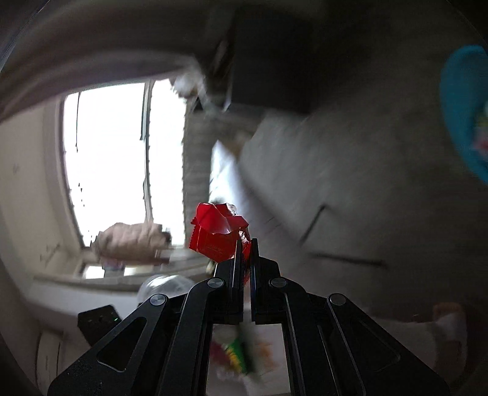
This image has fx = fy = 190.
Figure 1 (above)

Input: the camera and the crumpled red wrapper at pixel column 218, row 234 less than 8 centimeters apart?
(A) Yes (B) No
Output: (B)
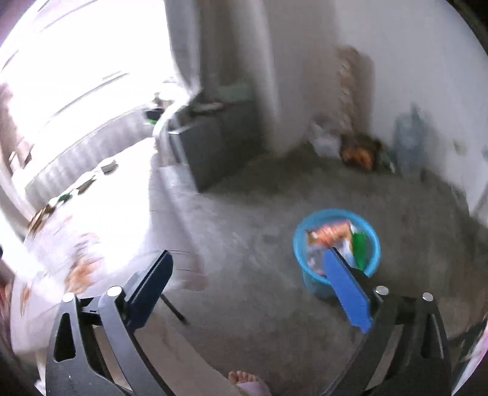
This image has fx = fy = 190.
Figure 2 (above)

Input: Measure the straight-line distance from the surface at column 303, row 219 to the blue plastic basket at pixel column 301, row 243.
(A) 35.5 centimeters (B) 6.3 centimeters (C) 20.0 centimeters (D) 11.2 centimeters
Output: (A)
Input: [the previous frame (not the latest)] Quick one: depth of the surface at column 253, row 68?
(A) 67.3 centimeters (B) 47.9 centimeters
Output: (A)
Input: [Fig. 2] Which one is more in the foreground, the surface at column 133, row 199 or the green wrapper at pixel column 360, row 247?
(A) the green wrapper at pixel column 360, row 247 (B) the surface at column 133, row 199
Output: (B)
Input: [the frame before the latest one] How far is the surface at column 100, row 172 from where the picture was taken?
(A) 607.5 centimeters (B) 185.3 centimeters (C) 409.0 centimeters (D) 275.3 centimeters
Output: (B)
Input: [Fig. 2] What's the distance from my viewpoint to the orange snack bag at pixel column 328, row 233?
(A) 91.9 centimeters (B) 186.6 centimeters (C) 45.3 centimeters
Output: (C)
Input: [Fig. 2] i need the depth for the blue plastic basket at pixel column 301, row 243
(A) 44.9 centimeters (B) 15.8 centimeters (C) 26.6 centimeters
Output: (A)
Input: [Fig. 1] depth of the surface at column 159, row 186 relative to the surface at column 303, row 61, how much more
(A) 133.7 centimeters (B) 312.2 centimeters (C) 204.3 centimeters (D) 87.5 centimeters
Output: (A)
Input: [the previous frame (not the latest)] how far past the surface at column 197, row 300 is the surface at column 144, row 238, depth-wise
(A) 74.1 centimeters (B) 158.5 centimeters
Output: (B)
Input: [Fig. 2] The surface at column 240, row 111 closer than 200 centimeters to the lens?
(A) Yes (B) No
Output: (A)
